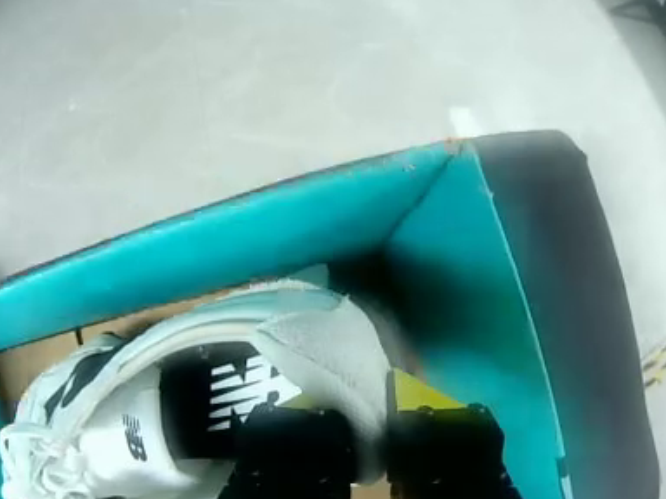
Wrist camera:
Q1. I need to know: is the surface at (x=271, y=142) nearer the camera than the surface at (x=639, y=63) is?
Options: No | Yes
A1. Yes

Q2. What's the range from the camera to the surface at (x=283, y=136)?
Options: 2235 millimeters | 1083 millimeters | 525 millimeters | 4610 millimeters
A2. 1083 millimeters

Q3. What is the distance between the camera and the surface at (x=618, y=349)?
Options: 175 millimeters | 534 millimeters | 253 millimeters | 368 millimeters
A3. 253 millimeters

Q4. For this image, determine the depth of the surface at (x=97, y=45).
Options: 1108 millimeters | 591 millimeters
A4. 1108 millimeters

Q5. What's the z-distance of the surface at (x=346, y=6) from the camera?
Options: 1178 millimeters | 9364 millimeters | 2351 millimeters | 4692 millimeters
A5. 1178 millimeters

